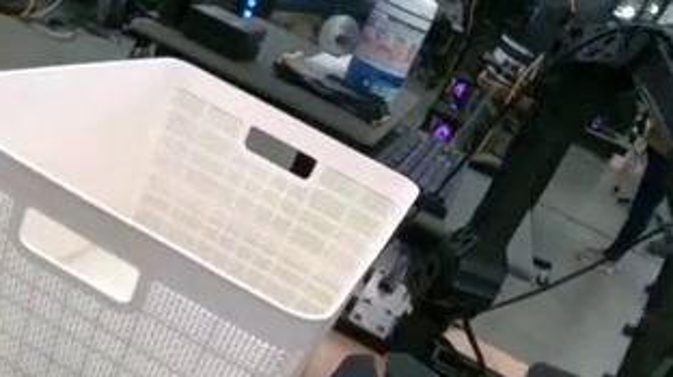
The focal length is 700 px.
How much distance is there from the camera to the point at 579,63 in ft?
2.284

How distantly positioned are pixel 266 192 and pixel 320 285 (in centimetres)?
11.4

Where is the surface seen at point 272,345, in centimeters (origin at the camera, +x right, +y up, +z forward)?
(-3.5, -8.7, 37.9)

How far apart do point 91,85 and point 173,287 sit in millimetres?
283

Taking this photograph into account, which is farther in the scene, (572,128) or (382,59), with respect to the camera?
(382,59)

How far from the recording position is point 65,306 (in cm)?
41.3

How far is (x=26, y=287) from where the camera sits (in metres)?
0.418

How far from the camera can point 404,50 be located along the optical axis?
1.279m

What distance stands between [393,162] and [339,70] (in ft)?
0.773

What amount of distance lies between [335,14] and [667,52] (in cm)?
74.9

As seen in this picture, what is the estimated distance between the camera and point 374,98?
1.287 m

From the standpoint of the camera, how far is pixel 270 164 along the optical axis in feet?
2.406

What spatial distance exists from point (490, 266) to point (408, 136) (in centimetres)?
65.1

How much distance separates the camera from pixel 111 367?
16.44 inches

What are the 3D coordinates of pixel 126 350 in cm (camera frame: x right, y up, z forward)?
(-12.7, -9.8, 40.9)

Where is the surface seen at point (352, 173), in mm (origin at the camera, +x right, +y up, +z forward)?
(16, 14, 714)

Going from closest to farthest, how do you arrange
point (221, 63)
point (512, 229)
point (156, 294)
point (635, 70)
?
1. point (156, 294)
2. point (635, 70)
3. point (512, 229)
4. point (221, 63)

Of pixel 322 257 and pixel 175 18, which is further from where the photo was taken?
pixel 175 18

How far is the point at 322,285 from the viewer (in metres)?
0.738

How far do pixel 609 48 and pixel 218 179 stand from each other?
405 millimetres

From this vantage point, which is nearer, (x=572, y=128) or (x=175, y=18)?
(x=572, y=128)

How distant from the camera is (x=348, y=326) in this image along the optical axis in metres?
0.820

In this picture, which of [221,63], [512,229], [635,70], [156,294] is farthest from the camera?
[221,63]
